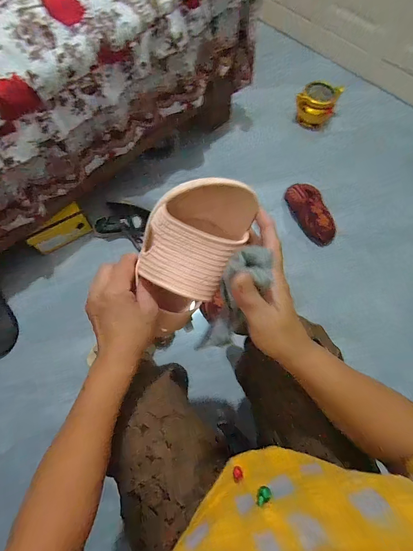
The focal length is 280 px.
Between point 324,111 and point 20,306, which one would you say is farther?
point 324,111

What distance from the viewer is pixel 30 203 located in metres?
0.703

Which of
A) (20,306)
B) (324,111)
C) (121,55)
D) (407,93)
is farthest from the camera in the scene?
(407,93)

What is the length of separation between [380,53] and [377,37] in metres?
0.072

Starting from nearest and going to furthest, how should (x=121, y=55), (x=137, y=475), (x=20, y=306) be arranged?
1. (x=137, y=475)
2. (x=121, y=55)
3. (x=20, y=306)

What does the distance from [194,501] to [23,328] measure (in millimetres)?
743

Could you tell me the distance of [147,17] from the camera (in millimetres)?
625

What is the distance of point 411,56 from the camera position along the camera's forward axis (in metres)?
1.284

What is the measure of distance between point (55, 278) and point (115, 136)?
0.479 metres

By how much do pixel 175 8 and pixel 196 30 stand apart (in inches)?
3.83

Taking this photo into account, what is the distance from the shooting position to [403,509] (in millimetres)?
211

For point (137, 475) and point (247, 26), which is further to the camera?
point (247, 26)

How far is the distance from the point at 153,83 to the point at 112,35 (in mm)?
151

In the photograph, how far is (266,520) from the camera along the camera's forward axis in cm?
24.5

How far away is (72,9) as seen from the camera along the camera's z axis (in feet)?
1.828

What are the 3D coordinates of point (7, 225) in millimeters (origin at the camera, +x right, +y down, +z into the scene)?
(-511, -130, 710)

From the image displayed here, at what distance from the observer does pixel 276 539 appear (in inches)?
8.77

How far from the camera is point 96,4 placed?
57.4 cm

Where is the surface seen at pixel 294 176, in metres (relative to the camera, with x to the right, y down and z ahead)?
(0.374, -0.421, 1.173)

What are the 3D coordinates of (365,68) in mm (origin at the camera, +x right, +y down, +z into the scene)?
(831, -1086, 1446)

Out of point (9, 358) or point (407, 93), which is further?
point (407, 93)

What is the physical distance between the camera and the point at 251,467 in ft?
1.118

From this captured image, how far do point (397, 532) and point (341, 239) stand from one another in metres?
0.935
